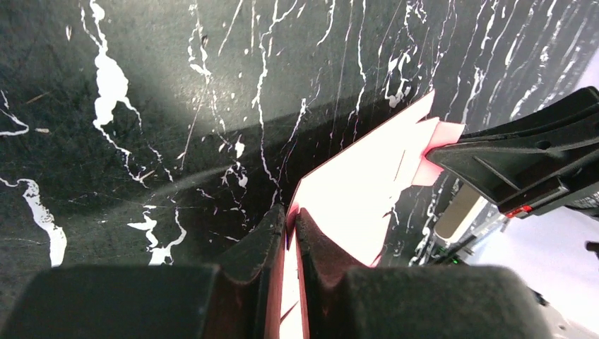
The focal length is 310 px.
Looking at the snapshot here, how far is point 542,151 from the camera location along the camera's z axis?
22.6 centimetres

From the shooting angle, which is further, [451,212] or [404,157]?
[451,212]

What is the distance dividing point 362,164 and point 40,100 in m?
0.16

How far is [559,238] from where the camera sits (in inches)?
25.81

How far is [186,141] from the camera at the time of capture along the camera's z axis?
0.484ft

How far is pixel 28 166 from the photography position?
0.374 ft

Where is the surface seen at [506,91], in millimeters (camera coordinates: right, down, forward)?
(251, -96, 358)

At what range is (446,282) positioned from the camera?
32mm

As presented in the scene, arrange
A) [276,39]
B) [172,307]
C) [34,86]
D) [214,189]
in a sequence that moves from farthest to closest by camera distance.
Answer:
[214,189] → [276,39] → [34,86] → [172,307]

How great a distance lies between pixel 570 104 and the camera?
23.0 cm

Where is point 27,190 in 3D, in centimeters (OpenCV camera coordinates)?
(-10.4, 0.7, 11.7)

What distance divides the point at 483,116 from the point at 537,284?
0.61 m

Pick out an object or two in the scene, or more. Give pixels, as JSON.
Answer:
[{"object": "card", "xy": [360, 191]}]

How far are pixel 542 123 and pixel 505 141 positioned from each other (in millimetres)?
30

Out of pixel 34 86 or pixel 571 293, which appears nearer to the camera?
pixel 34 86

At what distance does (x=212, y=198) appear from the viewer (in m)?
0.17

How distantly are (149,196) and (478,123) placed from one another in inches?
14.11

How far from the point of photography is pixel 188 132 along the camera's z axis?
146 mm
